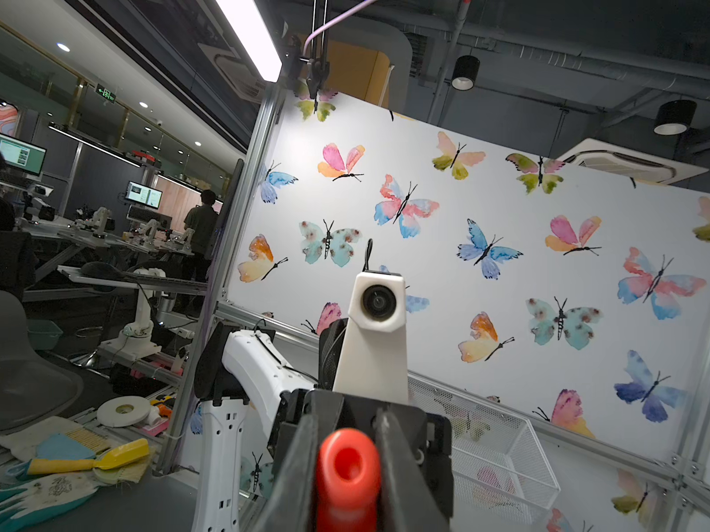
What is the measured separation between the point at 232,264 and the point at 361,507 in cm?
70.0

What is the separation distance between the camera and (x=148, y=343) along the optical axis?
1181 mm

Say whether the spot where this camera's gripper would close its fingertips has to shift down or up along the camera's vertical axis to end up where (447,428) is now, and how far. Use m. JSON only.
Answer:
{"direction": "down", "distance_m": 0.028}

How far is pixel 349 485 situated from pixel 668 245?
0.889 meters

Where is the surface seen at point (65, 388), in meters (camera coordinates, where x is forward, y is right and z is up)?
(0.985, -1.011, -0.398)

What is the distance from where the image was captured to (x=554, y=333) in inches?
26.85

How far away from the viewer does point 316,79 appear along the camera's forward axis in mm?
634

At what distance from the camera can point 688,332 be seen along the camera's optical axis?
0.647 metres

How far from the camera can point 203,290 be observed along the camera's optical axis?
843 millimetres

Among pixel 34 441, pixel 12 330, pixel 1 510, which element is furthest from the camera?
pixel 12 330

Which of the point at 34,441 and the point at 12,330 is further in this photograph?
the point at 12,330

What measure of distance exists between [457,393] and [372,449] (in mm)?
624

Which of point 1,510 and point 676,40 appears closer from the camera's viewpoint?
point 1,510

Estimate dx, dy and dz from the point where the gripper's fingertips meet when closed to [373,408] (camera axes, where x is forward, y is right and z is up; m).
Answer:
(0.067, 0.014, -0.022)

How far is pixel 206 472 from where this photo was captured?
1.293 ft

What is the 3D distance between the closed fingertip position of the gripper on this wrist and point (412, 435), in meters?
0.062

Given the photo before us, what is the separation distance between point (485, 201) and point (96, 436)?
1048 mm

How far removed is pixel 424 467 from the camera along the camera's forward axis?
0.146m

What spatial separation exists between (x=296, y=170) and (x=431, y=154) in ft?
1.060

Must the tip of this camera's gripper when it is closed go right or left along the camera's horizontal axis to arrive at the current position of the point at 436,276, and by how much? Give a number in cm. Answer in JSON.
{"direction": "right", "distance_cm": 19.3}

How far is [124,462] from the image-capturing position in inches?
24.47

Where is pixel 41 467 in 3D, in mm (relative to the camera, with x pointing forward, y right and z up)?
(544, -605, -362)

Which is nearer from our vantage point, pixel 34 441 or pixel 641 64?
pixel 34 441

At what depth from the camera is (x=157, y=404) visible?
0.890 m

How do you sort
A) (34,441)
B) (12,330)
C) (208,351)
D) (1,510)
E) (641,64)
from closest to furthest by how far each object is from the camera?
(208,351) → (1,510) → (34,441) → (12,330) → (641,64)

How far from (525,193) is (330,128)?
1.543ft

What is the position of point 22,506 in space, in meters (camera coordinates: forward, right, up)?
(0.486, -0.576, -0.387)
